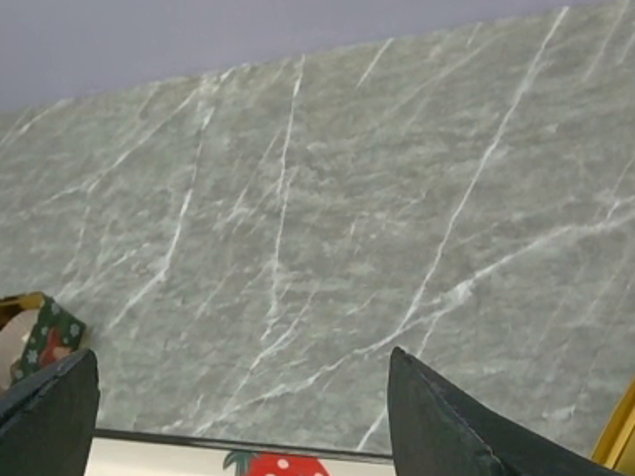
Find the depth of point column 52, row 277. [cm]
63.1 cm
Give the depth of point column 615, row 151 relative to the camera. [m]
0.463 m
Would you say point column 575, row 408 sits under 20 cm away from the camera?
nope
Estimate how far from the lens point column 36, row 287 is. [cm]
63.3 cm
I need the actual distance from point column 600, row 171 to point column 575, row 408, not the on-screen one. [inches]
6.7 in
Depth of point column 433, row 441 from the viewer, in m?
0.108 m
